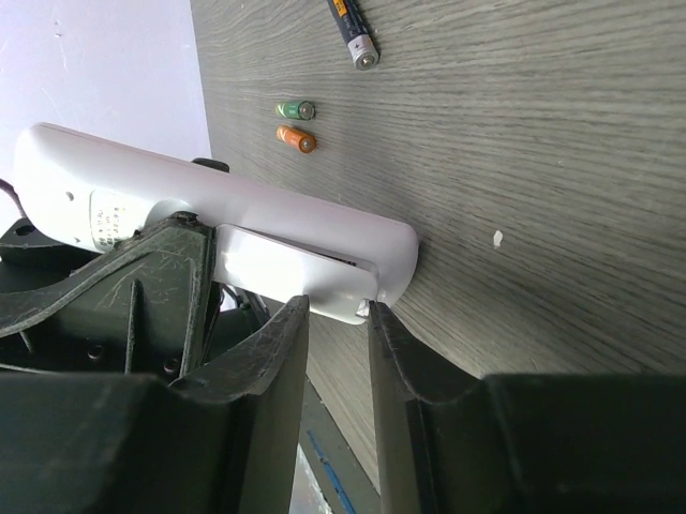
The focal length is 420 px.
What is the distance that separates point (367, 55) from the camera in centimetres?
15.7

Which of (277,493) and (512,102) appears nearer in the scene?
(277,493)

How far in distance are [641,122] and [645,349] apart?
47mm

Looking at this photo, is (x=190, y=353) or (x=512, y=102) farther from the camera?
(x=190, y=353)

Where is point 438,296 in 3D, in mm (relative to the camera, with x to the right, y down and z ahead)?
(35, 15, 155)

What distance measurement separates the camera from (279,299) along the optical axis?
0.155 meters

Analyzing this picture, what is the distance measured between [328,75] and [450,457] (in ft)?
0.641

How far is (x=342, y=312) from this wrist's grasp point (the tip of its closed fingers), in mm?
6

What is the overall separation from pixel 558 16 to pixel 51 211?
15.7 cm

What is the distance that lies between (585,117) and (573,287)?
0.130 ft

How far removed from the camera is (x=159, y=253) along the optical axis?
13.6 cm

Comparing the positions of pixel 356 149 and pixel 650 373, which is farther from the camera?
pixel 356 149

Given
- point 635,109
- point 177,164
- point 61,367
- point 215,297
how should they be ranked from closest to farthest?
point 635,109, point 177,164, point 61,367, point 215,297

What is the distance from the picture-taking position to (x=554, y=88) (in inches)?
3.79

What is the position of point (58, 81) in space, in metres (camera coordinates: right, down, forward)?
(-0.390, -0.239, 0.566)

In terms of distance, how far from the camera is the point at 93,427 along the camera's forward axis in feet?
0.105

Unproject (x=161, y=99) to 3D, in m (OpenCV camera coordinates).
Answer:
(-0.274, -0.236, 0.623)

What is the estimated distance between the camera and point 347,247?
0.484 ft

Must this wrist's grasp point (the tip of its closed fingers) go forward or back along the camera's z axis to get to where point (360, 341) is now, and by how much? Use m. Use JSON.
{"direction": "forward", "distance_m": 0.083}

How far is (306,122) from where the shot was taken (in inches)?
9.67

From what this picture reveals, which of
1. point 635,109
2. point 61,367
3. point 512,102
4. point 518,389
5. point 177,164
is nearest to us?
point 518,389

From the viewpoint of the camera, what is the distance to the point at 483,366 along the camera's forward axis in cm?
13.9

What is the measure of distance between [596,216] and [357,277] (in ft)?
0.251

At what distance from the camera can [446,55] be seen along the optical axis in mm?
127

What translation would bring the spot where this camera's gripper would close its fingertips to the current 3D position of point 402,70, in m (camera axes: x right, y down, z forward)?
(0.023, -0.085, 0.000)

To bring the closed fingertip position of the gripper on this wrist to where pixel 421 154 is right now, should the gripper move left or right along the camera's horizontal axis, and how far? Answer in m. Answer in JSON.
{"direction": "right", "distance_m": 0.030}
